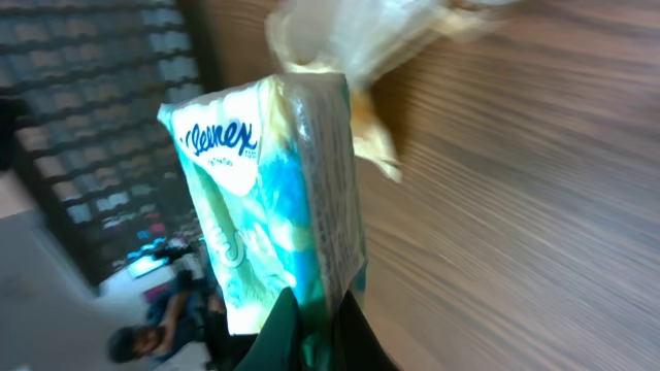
- How far is the point at <257, 172> from me, looking through this camera?
Options: 7.7 cm | 4.3 cm | 13.7 cm
- 7.7 cm
- the depth at the point at <405, 73>?
Options: 20.4 cm | 32.2 cm
- 20.4 cm
- Is the point at <644, 38> nearer the camera than the point at <378, 170>, or is it the reverse?
Options: the point at <378, 170> | the point at <644, 38>
- the point at <644, 38>
- Estimate the distance that separates the point at <257, 172> and the point at <322, 211>.
- 1.7 cm
